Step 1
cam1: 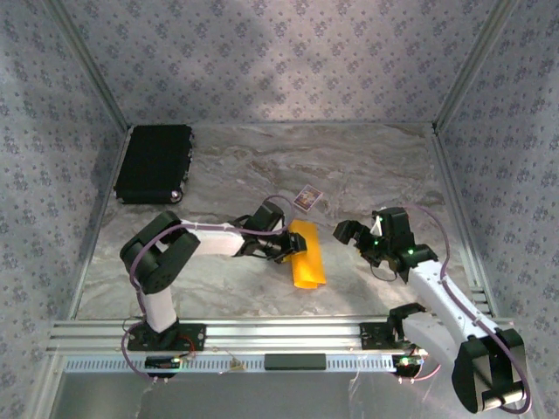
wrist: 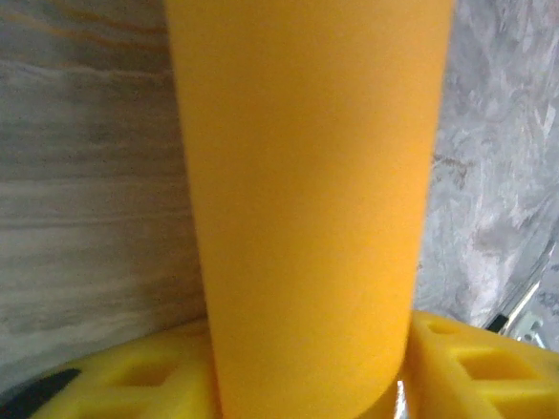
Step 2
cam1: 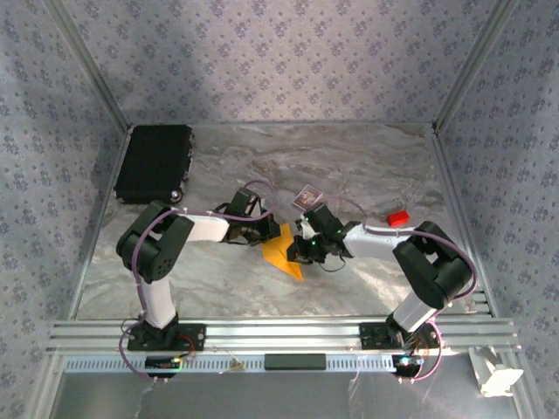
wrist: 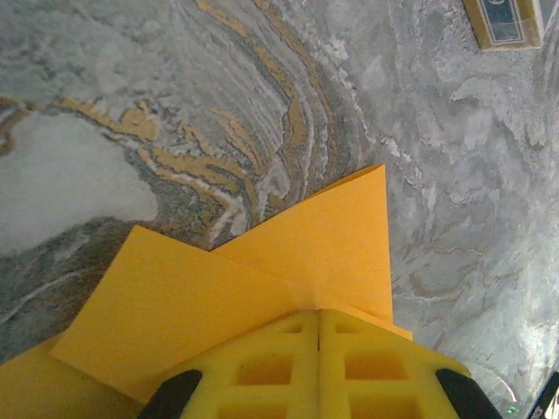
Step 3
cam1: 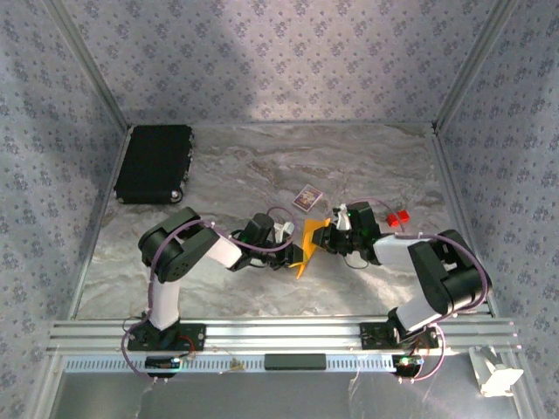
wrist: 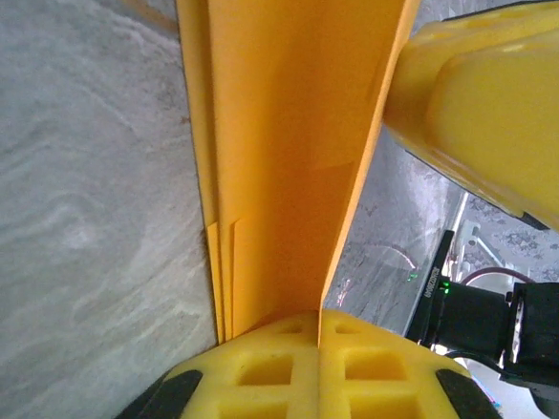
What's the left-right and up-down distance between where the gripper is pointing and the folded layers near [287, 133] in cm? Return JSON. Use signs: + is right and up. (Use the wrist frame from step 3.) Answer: {"right_cm": -0.6, "up_cm": 5.0}
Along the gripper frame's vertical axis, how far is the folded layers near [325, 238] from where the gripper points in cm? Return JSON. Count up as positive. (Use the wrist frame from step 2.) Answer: {"up_cm": 2.4}
